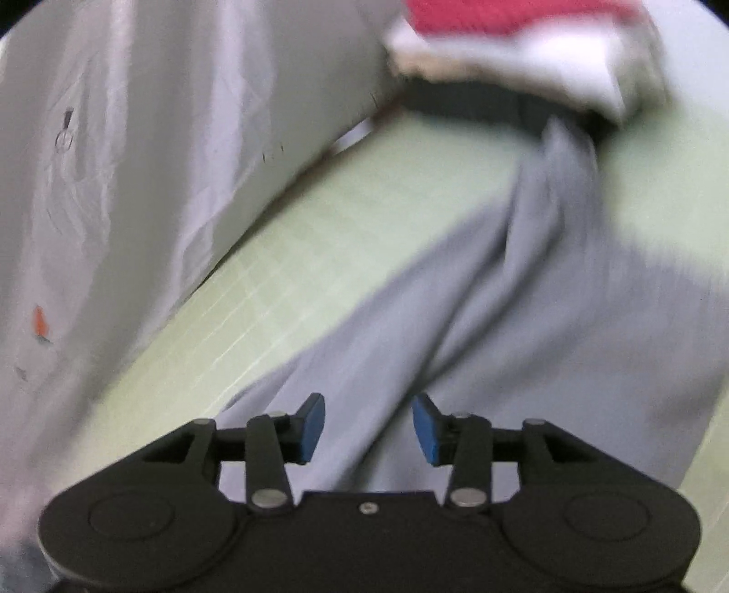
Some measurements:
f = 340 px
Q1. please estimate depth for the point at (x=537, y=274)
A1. 21.7 centimeters.

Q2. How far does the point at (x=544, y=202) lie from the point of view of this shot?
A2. 23.7 centimeters.

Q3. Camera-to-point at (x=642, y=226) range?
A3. 21.5 centimeters.

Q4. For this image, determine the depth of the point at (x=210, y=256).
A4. 43.7 centimeters.

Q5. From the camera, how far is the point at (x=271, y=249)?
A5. 41.5 centimeters.

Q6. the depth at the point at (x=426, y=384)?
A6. 22.1 centimeters.

